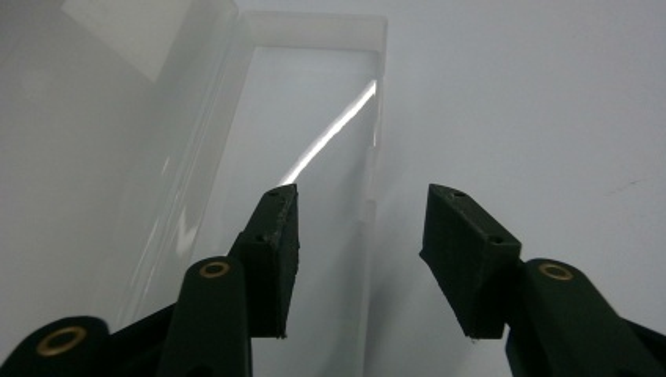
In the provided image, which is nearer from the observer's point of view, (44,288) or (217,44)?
(44,288)

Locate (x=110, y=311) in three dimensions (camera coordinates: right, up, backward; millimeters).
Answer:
(-75, -42, -115)

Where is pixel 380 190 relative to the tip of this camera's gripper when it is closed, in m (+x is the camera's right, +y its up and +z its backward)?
(0.010, 0.007, -0.030)

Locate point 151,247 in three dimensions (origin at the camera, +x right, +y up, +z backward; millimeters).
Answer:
(-74, -24, -138)

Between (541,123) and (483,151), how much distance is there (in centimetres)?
3.2

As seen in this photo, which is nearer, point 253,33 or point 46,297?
point 46,297

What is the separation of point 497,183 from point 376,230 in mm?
55

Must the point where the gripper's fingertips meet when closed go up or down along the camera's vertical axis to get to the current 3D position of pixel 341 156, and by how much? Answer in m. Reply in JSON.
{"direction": "up", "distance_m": 0.022}

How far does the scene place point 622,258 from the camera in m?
0.126

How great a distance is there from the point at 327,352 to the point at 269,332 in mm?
49

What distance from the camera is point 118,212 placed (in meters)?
0.146

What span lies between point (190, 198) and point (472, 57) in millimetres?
152

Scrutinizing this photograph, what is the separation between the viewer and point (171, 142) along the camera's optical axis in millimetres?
160

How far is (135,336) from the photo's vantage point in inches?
2.41

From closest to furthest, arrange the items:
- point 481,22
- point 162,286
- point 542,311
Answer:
point 542,311
point 162,286
point 481,22

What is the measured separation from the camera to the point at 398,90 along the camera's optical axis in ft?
0.545

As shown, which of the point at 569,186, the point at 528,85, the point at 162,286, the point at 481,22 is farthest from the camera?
the point at 481,22

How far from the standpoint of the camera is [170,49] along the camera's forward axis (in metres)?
0.187

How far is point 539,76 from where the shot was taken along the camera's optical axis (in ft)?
0.541

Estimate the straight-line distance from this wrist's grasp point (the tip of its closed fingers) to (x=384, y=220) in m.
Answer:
0.027

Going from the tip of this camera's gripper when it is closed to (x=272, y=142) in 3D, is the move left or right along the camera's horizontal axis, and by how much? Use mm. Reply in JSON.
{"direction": "left", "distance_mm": 37}

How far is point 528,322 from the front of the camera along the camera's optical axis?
62 millimetres

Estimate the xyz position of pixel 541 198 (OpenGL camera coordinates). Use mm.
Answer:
(85, -4, -138)

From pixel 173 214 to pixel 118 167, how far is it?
40mm

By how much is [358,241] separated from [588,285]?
0.080 metres

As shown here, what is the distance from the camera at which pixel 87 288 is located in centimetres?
12.3

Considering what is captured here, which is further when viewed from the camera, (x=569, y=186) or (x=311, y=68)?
(x=311, y=68)
